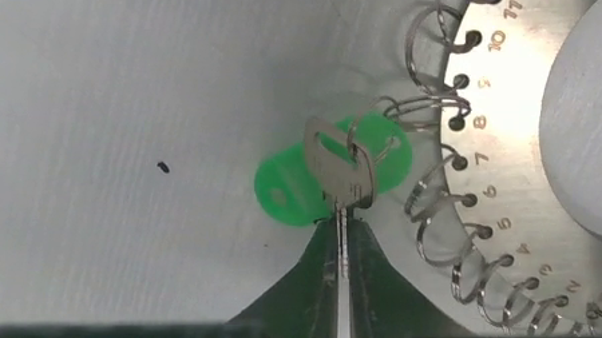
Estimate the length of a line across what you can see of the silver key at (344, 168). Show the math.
Physical span ≈ 2.8 cm
Opposite edges: (310, 118), (368, 203)
Span in pixels = √((368 - 310)² + (203 - 118)²) = 103 px
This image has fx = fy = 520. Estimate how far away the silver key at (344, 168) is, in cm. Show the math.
Depth = focal length · physical span / span in pixels = 520 · 2.8 / 103 = 14.1 cm
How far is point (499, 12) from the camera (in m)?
0.13
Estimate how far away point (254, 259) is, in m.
0.16
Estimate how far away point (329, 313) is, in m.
0.08
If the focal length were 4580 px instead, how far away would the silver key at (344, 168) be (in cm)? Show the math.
Depth = focal length · physical span / span in pixels = 4580 · 2.8 / 103 = 124.5 cm
